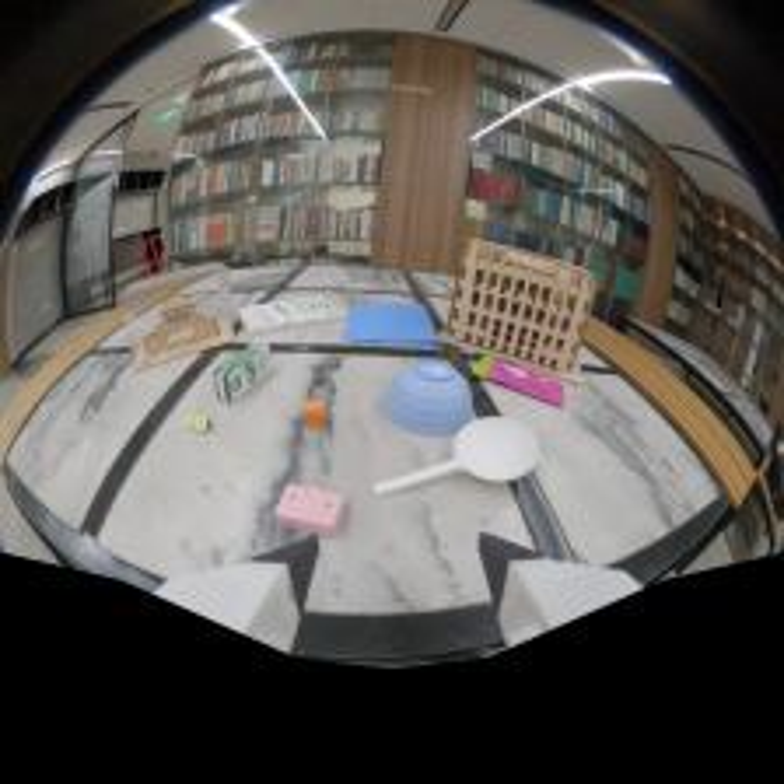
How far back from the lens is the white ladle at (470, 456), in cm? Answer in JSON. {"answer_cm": 39.2}
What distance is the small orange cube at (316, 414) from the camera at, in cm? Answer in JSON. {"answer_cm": 43.0}
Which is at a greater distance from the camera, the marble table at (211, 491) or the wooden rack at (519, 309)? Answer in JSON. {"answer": "wooden rack"}
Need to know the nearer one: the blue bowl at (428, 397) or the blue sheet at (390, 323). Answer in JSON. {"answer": "blue bowl"}
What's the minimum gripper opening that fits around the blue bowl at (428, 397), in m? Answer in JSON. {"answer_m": 0.129}
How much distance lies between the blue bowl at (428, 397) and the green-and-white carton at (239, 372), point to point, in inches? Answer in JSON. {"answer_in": 12.3}
